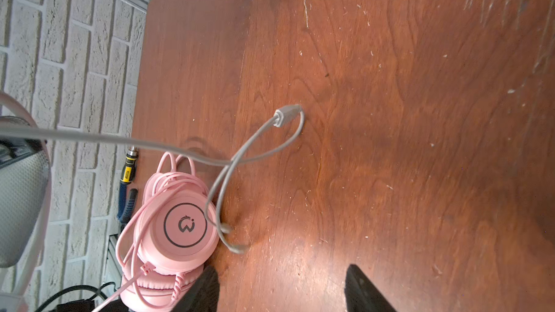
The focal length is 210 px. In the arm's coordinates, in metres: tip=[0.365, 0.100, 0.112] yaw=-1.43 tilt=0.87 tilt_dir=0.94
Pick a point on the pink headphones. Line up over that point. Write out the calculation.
Pink headphones: at (175, 238)
Spot straight below the gripper: (358, 232)
Gap right in the picture ≈ -0.191 m
Gap up in the picture ≈ -0.022 m
Picture right, in the arm's axes = (cos(yaw), sin(yaw)) = (cos(-1.43), sin(-1.43)) = (0.140, -0.990)
Picture up, in the arm's axes = (-sin(yaw), cos(yaw)) = (0.990, 0.140)
Move = gap right × picture right + gap up × picture up = -0.191 × (0.140, -0.990) + (-0.022) × (0.990, 0.140) = (-0.049, 0.186) m
New position = tip + move = (0.365, 0.100) + (-0.049, 0.186) = (0.316, 0.286) m
Length of the move = √((-0.049)² + 0.186²) = 0.192 m
Lined up before moving (within 0.02 m)? 0.192 ≥ 0.02, so no
